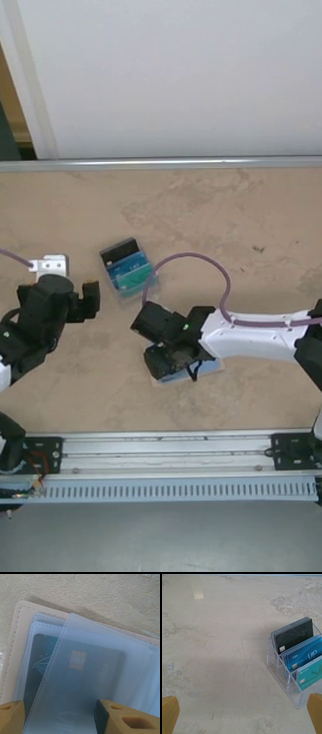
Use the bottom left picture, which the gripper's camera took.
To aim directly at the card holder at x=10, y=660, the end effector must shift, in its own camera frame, up.
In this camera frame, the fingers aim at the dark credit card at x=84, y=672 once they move up.
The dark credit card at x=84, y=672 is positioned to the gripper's right.
